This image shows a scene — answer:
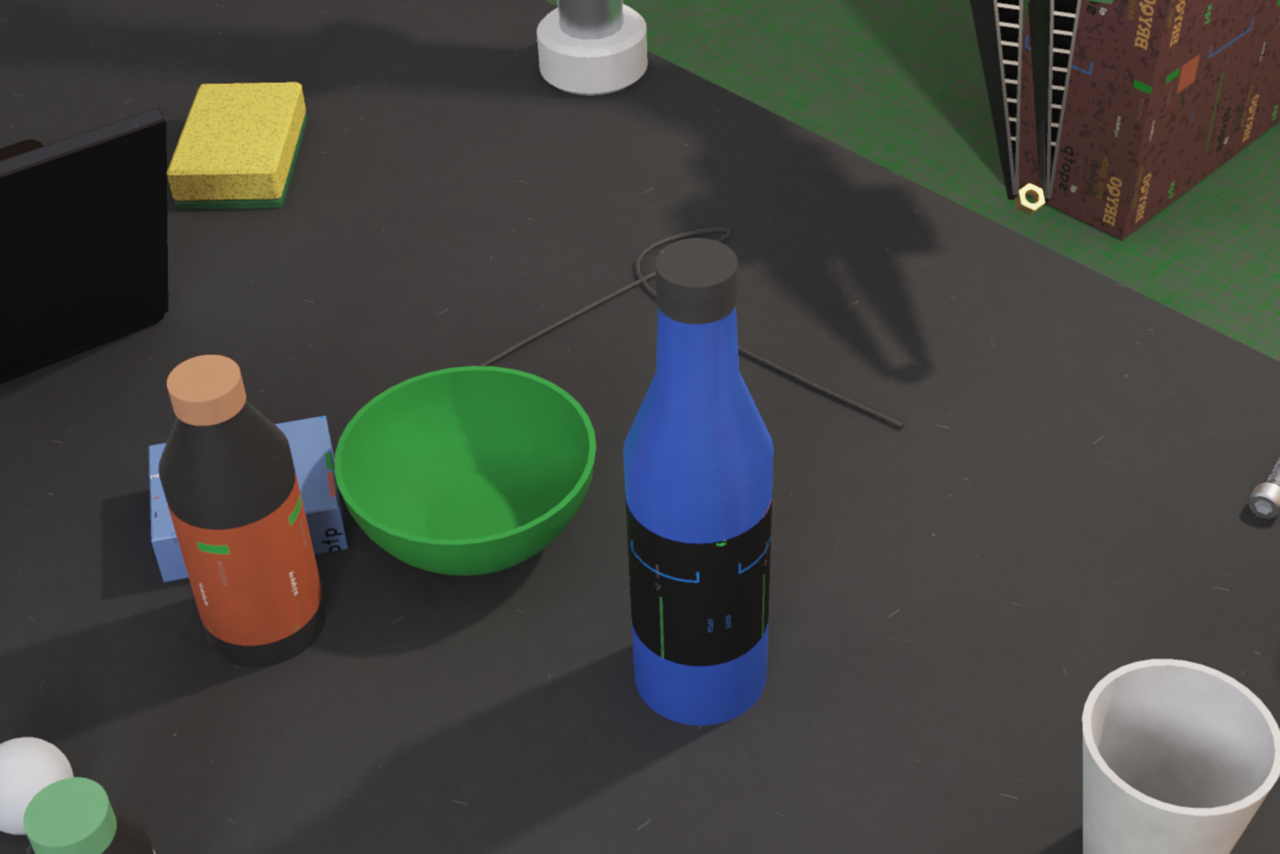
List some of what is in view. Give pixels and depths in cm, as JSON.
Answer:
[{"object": "bottle", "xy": [239, 518], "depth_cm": 74.2}, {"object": "bowl", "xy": [466, 468], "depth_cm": 88.9}]

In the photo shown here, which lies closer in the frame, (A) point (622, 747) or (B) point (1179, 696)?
(B) point (1179, 696)

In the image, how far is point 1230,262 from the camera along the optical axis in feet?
6.721

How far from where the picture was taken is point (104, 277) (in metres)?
0.918

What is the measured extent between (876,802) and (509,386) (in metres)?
0.280

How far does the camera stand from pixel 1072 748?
0.757 meters

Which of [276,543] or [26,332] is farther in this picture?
[26,332]

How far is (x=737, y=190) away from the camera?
3.531 feet

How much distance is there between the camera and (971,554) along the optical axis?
0.844 m

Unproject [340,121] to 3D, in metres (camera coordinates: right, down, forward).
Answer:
(-0.196, -0.200, 1.148)

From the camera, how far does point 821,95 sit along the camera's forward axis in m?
2.345

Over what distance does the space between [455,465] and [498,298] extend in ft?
0.487

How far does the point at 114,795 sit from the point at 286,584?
115mm

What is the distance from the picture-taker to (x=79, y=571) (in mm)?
853

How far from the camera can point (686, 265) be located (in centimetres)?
63.8

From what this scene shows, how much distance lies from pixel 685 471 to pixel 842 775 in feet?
0.546

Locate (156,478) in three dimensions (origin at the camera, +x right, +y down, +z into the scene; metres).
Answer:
(-0.236, 0.025, 0.857)

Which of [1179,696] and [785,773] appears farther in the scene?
[785,773]
